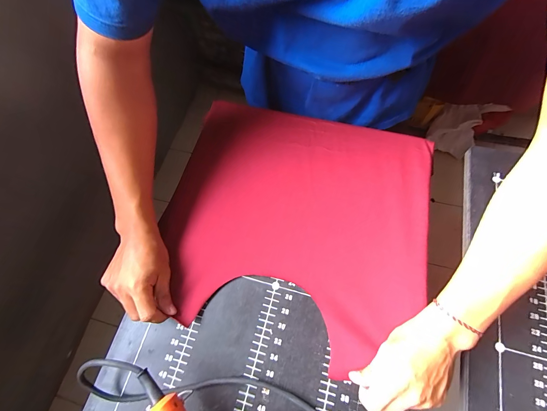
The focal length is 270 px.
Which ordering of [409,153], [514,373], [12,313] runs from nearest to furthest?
[514,373]
[409,153]
[12,313]

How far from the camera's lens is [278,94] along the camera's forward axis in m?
0.512

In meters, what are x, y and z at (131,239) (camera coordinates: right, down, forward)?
(-0.198, 0.048, 0.377)

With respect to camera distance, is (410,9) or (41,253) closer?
(410,9)

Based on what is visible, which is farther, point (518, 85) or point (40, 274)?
point (40, 274)

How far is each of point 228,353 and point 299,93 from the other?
0.422 meters

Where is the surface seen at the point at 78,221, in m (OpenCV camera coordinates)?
(-0.898, 0.073, 1.243)

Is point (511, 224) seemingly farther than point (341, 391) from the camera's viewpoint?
No

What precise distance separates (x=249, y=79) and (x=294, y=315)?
0.449m

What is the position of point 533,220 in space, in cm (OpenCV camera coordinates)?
(25.0, 1.4, 26.0)

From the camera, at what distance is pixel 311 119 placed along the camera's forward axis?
504 millimetres

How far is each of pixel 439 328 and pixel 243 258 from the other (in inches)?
10.45

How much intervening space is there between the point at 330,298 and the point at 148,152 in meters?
0.333

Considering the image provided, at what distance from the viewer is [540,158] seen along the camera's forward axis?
257 mm

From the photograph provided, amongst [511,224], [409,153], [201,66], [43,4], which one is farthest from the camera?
[201,66]

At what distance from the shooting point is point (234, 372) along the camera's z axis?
361 mm

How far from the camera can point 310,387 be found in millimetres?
351

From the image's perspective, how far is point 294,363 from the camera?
36.2 centimetres

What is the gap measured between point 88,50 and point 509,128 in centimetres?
186.7

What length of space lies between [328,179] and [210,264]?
0.236 meters

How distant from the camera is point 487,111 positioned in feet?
4.415

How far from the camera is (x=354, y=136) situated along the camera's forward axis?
1.605 ft

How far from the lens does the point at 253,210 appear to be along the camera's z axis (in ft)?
1.469
